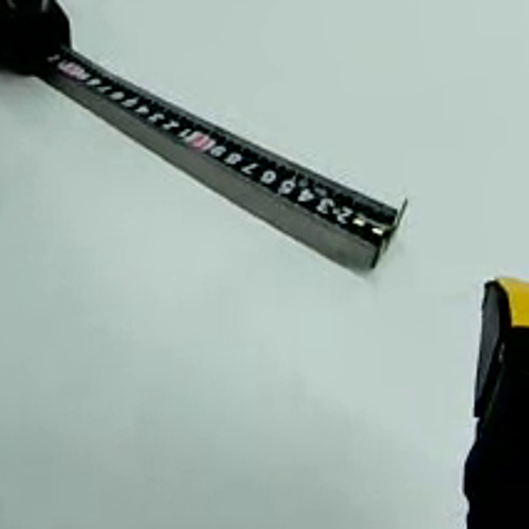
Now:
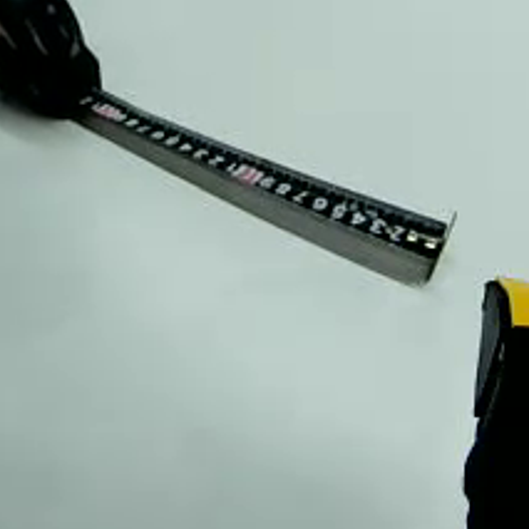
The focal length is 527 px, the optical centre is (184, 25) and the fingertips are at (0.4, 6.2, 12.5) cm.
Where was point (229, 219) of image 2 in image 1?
[179, 187]
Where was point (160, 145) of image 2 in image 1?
[119, 106]
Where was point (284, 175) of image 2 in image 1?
[236, 144]
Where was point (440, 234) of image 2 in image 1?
[390, 221]
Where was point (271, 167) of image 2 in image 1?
[224, 136]
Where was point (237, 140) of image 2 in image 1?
[197, 107]
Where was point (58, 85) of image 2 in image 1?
[26, 41]
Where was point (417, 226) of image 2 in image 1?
[366, 210]
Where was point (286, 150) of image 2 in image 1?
[244, 123]
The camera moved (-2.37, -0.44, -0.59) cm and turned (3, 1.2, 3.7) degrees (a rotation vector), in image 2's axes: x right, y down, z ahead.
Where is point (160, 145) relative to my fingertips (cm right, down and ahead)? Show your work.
Same point in image 1: (119, 106)
Lens distortion: small
Without the rotation = (119, 106) rotated by (-3, -1.2, -3.7) degrees = (113, 139)
Disparity in x = 113 - 160 = -47 px
Pixels from centre = 113 - 184 = -71 px
Depth = (focal length * move right - pixels from centre * move ahead) / disparity = (527 * (-2.37) - (-71) * (-0.59)) / (-47) = (-1248.99 - 41.89) / (-47) = -1290.88 / (-47) = 27.5 cm
Right of the camera ≈ -1.3 cm
Down from the camera ≈ 6.4 cm
From the fingertips = (right, down, depth) - fingertips = (-1.3, 6.4, 27.5) - (0.4, 6.2, 12.5) = (-1.7, 0.2, 15.0) cm
Would closing now pinch that exact spot? no
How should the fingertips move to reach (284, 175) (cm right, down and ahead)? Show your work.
Same point in image 1: (236, 144)
Lens distortion: small
Without the rotation = (236, 144) rotated by (-3, -1.2, -3.7) degrees = (234, 170)
Disparity in x = 234 - 284 = -50 px
Pixels from centre = 234 - 184 = 50 px
Depth = (focal length * move right - pixels from centre * move ahead) / disparity = (527 * (-2.37) - 50 * (-0.59)) / (-50) = (-1248.99 - (-29.5)) / (-50) = -1219.49 / (-50) = 24.4 cm
Right of the camera ≈ 4.8 cm
Down from the camera ≈ 7.2 cm
From the fingertips = (right, down, depth) - fingertips = (4.8, 7.2, 24.4) - (0.4, 6.2, 12.5) = (4.4, 1.0, 11.9) cm
Would closing now pinch that exact spot? no
